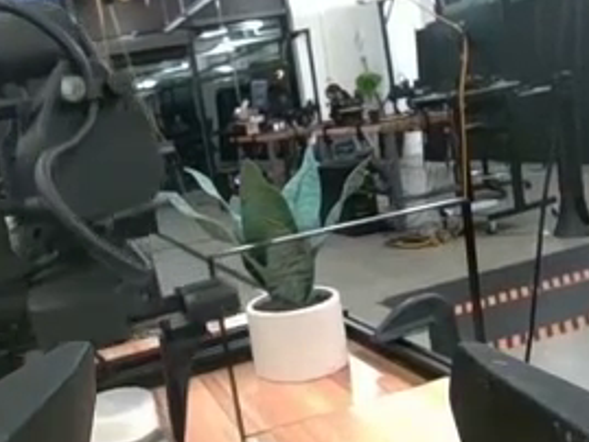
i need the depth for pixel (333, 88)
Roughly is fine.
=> 495 centimeters
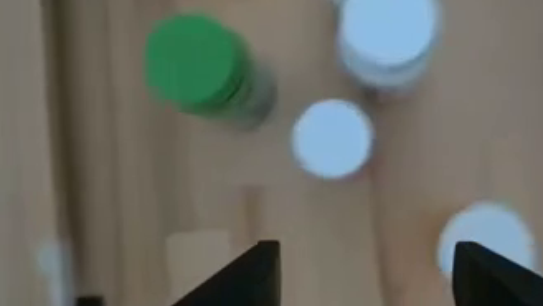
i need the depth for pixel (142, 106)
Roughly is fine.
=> 36 centimeters
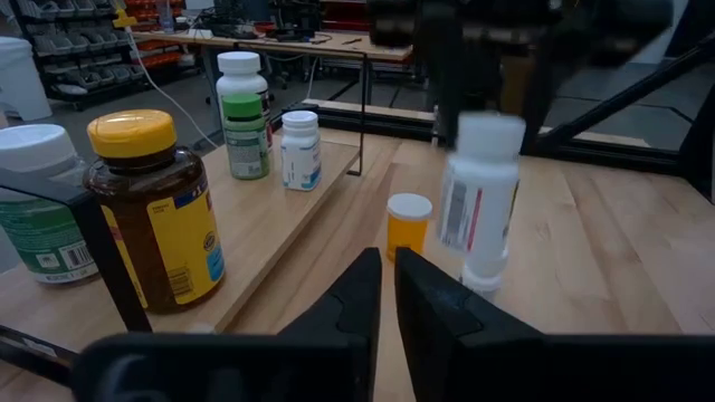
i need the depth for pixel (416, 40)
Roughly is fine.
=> 24 centimeters
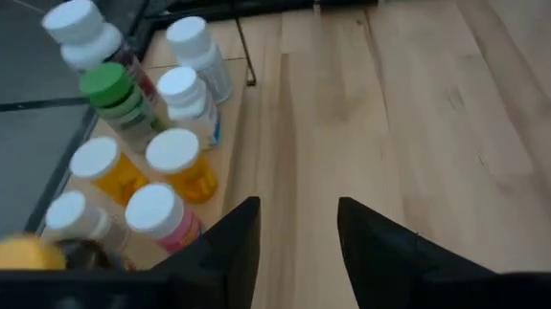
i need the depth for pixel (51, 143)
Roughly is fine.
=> 177 centimeters
